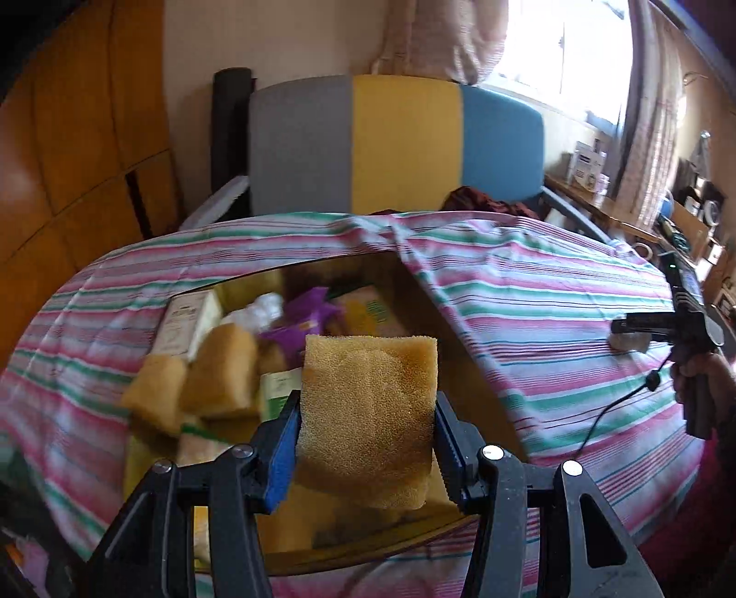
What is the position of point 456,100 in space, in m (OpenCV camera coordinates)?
(0.316, -0.777, 0.729)

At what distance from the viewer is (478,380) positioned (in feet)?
0.659

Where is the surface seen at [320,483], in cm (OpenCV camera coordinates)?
(-1.8, 6.3, 9.7)

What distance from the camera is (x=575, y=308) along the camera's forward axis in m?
0.347

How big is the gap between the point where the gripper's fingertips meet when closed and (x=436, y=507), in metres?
0.121

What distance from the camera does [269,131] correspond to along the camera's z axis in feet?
2.562

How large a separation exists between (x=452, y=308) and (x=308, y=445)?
0.808 ft

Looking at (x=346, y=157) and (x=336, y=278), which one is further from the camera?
(x=346, y=157)

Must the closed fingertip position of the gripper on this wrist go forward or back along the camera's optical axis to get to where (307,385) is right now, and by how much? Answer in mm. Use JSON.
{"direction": "back", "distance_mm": 19}

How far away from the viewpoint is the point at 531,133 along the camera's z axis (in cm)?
77.1

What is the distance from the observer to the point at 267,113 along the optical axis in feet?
2.454

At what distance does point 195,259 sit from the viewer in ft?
1.376

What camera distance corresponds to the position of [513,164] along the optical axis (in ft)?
2.744

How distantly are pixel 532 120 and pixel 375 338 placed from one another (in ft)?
3.928

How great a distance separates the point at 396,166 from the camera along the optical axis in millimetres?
856

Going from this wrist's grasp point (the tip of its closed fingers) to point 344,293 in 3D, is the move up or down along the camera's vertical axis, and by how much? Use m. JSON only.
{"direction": "up", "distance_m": 0.067}

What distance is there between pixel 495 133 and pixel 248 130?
0.889m

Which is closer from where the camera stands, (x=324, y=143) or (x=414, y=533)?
(x=414, y=533)

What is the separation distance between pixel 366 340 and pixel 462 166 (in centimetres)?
97.8

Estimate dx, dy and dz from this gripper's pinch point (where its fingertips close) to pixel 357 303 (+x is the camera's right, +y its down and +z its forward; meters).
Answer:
(-0.009, -0.054, 0.167)

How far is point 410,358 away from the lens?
0.114m

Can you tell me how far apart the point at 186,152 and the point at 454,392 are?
147.9 centimetres

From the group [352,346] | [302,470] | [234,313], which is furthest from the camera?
[234,313]

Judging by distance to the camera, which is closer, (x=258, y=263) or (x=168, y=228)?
(x=258, y=263)

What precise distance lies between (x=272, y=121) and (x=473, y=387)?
1019mm

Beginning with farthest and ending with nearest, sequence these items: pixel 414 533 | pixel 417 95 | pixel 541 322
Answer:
pixel 417 95
pixel 541 322
pixel 414 533

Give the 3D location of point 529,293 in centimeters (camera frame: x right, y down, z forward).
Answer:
(23.9, -4.1, 36.2)
